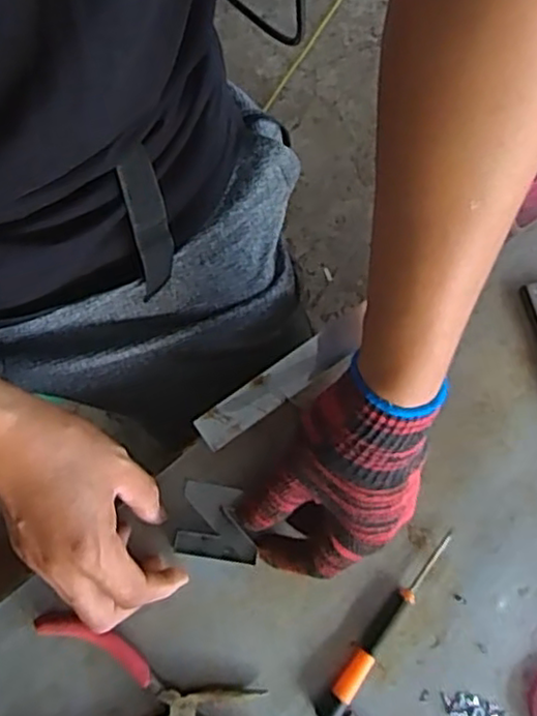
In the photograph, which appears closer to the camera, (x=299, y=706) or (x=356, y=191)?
(x=299, y=706)

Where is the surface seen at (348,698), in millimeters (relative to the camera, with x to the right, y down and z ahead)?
(47, 209, 469)

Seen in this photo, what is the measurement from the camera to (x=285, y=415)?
502mm

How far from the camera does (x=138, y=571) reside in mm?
425

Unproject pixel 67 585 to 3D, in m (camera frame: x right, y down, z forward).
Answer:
(-0.119, 0.131, 0.416)

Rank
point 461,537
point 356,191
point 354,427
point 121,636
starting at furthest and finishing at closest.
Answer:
point 356,191 → point 461,537 → point 121,636 → point 354,427

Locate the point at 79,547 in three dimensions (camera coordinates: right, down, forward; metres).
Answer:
(-0.108, 0.105, 0.398)

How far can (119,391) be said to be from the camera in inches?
20.99

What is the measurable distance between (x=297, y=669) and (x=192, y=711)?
72mm

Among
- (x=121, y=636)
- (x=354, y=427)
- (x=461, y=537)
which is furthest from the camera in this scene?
(x=461, y=537)

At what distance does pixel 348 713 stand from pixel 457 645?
0.280ft

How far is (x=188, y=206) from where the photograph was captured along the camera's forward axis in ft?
1.48

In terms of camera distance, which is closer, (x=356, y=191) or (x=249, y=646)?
(x=249, y=646)

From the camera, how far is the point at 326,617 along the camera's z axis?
1.605ft

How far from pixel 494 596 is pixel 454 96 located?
1.153 feet

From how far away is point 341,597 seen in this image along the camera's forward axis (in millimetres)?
491

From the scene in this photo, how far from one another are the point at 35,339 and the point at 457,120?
32.5cm

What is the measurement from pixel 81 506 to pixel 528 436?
315mm

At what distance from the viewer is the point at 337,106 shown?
1.38m

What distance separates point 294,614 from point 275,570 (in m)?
0.03

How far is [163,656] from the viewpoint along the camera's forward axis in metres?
0.47

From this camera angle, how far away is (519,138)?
290mm

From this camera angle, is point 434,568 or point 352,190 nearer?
point 434,568
